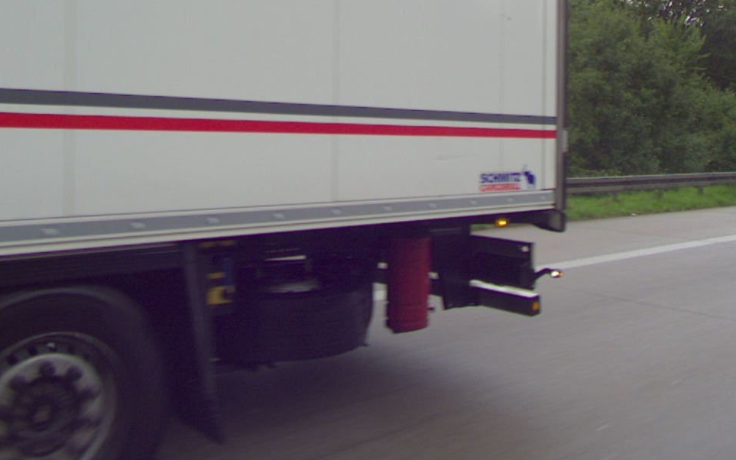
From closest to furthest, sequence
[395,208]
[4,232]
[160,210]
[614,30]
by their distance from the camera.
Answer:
[4,232] < [160,210] < [395,208] < [614,30]

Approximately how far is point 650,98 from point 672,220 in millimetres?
13038

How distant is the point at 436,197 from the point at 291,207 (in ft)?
3.18

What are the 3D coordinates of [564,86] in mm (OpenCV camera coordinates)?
(6362, -4484, 24306)

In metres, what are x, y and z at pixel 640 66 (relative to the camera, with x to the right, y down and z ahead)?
(9.49, -5.46, 26.03)

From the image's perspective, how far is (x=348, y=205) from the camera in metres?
3.37

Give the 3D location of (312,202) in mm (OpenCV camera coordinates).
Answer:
(-240, -117, 3267)

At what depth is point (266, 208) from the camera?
10.0ft

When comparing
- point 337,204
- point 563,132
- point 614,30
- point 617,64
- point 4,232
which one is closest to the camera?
point 4,232

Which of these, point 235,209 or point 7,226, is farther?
point 235,209

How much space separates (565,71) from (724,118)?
15.3 m

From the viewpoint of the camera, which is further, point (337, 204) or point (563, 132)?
point (563, 132)

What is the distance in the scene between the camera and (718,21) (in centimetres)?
6985

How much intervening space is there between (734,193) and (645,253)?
1082cm

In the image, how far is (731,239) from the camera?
11.8 meters

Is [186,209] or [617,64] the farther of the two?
[617,64]

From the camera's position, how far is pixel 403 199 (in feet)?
12.1

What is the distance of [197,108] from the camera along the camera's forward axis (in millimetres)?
2959

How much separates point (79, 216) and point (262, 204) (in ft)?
2.37

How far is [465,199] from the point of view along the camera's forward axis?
13.2ft

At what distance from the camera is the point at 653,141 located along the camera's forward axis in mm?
26892

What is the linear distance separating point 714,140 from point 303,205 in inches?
1278

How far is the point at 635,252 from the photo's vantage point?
33.7 feet
